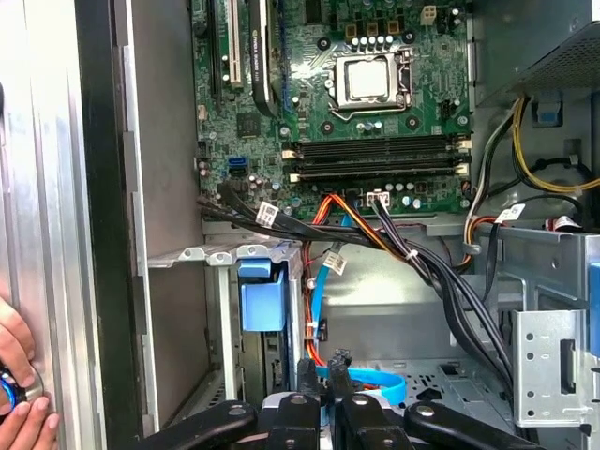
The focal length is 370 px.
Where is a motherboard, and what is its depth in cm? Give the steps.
Pixel: (325, 96)
Endpoints: (197, 109), (469, 109)
Apparent size = 469 - 197 = 272 px
Physical size: about 24.4 cm
Depth = focal length * physical size / apparent size = 370 * 24.4 / 272 = 33.2 cm
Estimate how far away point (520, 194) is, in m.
0.333
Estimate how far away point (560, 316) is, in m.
0.186
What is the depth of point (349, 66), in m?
0.328
